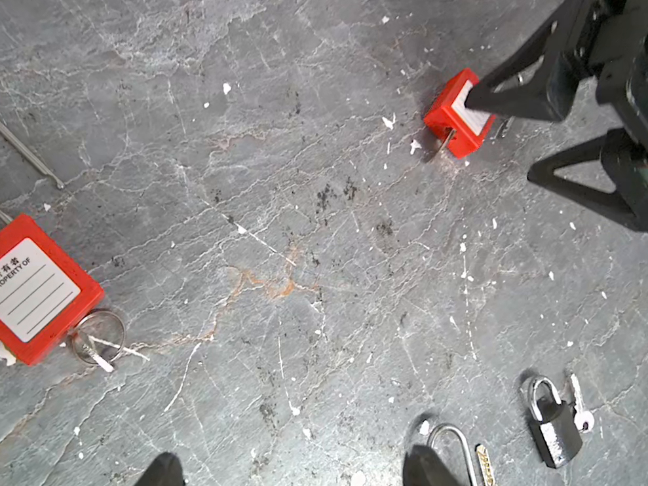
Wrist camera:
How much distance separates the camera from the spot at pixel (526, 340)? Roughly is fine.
32 centimetres
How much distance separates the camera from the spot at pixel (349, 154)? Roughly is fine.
28 centimetres
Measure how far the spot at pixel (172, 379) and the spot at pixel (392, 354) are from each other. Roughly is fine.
13 centimetres
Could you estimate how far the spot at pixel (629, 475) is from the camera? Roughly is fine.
34 centimetres
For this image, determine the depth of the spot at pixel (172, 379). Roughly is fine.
21 centimetres
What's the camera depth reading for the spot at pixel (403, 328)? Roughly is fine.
27 centimetres
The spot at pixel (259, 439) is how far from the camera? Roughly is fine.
22 centimetres
